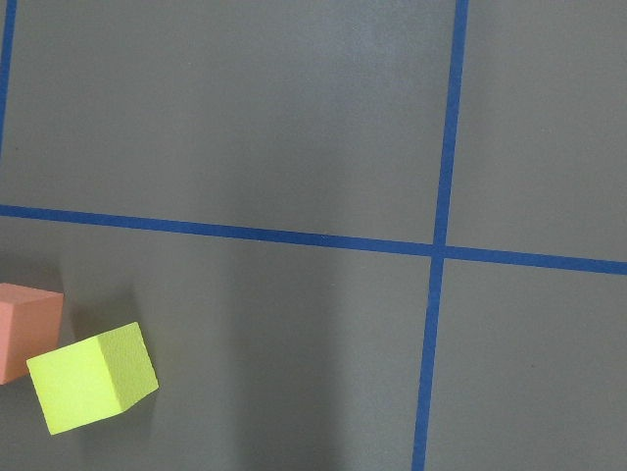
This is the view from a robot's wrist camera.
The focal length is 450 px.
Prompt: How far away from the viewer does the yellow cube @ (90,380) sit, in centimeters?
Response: 33.4 cm

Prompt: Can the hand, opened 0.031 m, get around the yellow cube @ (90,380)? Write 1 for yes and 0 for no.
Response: 0

